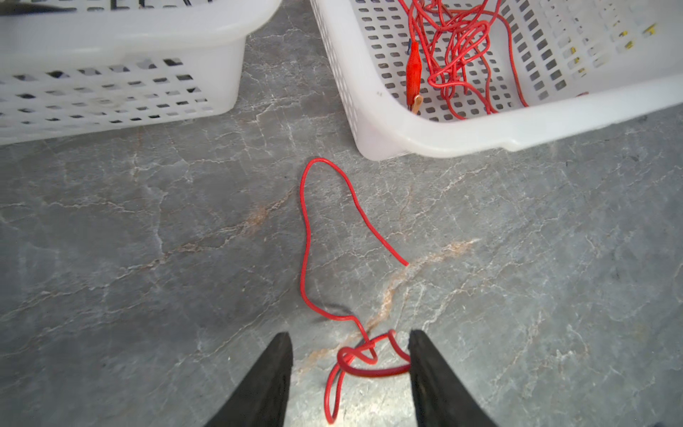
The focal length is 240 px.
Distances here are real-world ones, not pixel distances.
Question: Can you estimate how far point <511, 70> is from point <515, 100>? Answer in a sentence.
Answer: The actual distance between point <515, 100> and point <511, 70> is close to 3.1 cm.

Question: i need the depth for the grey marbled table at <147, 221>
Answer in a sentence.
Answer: In this image, the depth of the grey marbled table at <147, 221> is roughly 15.9 cm.

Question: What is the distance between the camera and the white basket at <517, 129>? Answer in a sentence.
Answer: The depth of the white basket at <517, 129> is 10.4 cm.

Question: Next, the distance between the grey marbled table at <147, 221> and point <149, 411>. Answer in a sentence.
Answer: The segment joining the grey marbled table at <147, 221> and point <149, 411> has a length of 10.5 cm.

